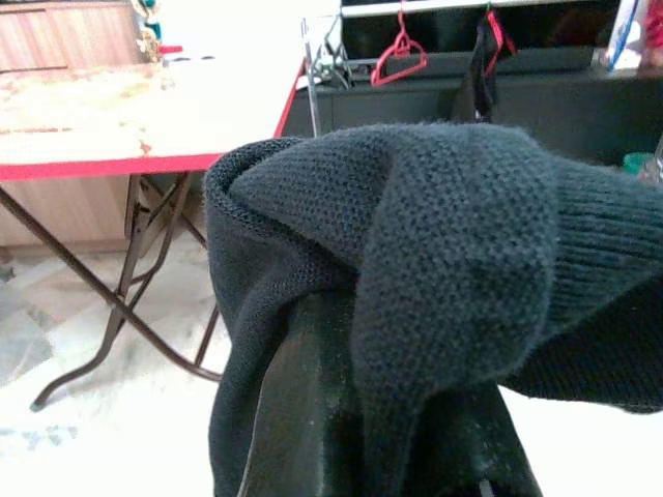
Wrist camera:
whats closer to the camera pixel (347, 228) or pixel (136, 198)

pixel (347, 228)

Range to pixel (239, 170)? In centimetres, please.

7.9

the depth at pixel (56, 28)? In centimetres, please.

114.3

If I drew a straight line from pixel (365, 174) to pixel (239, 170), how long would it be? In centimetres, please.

3.0

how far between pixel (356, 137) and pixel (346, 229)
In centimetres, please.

1.3

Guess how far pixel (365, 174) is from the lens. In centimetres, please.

5.9

